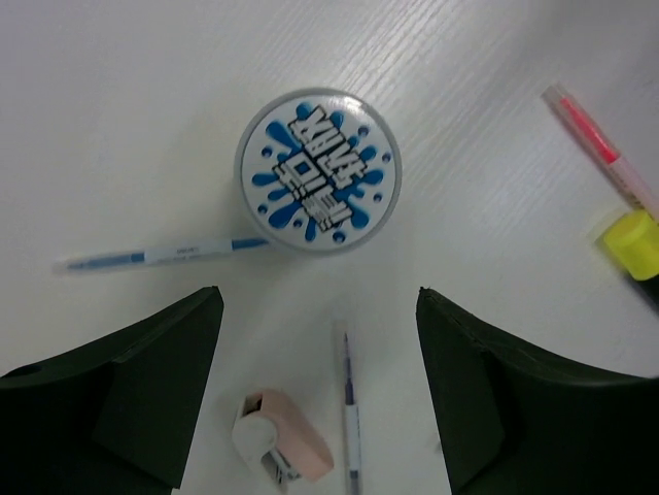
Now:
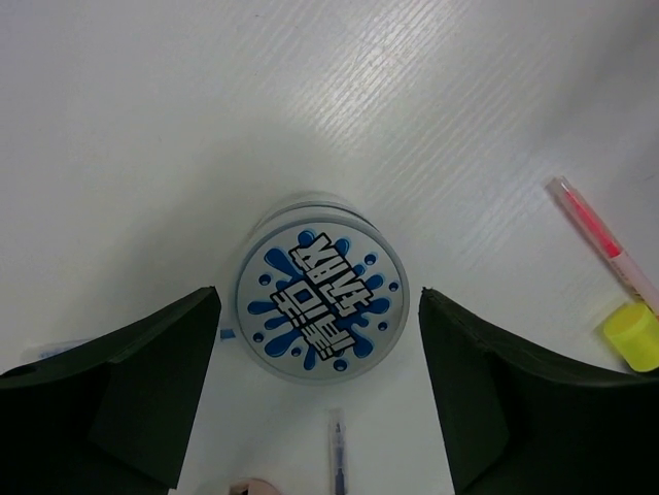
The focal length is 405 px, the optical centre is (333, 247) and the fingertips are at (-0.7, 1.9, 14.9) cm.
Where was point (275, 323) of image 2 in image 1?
[277, 195]
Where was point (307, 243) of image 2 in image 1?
[304, 116]
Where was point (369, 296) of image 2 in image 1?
[363, 168]
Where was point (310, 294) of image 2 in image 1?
[308, 166]
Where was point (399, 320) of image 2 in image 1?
[392, 192]
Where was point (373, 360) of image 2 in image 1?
[370, 231]
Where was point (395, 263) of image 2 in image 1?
[387, 134]
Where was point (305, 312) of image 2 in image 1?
[304, 184]
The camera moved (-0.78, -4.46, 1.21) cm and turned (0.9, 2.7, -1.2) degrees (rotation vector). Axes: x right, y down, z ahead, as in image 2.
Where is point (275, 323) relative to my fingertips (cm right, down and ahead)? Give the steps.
In image 1: (277, 195)
Lens distortion: small
With the camera's turn undone = (277, 195) rotated by (-0.9, -2.7, 1.2) degrees = (259, 200)
Shift in y = 200 - 323 = -123 px
Pixels from centre = 200 - 247 = -47 px
Depth = (focal length * move down - pixels from centre * move ahead) / shift = (405 * (-4.46) - (-47) * 1.21) / (-123) = (-1806.3 - (-56.87)) / (-123) = -1749.43 / (-123) = 14.2 cm
Right of the camera = (x - centre x) * depth / focal length = (275 - 333) * 14.2 / 405 = -2.0 cm
Down from the camera = (y - centre y) * depth / focal length = (323 - 247) * 14.2 / 405 = 2.7 cm
From the fingertips = (right, down, depth) - fingertips = (-2.0, 2.7, 14.2) - (-0.7, 1.9, 14.9) = (-1.3, 0.8, -0.7) cm
Would closing now pinch that exact spot? yes
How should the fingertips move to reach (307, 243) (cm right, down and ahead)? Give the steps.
In image 1: (304, 116)
Lens distortion: small
With the camera's turn undone = (304, 116) rotated by (-0.9, -2.7, 1.2) degrees = (288, 122)
Shift in y = 122 - 243 = -121 px
Pixels from centre = 122 - 247 = -125 px
Depth = (focal length * move down - pixels from centre * move ahead) / shift = (405 * (-4.46) - (-125) * 1.21) / (-121) = (-1806.3 - (-151.25)) / (-121) = -1655.05 / (-121) = 13.7 cm
Right of the camera = (x - centre x) * depth / focal length = (307 - 333) * 13.7 / 405 = -0.9 cm
Down from the camera = (y - centre y) * depth / focal length = (243 - 247) * 13.7 / 405 = -0.1 cm
From the fingertips = (right, down, depth) - fingertips = (-0.9, -0.1, 13.7) - (-0.7, 1.9, 14.9) = (-0.2, -2.0, -1.2) cm
Would closing now pinch that exact spot? no
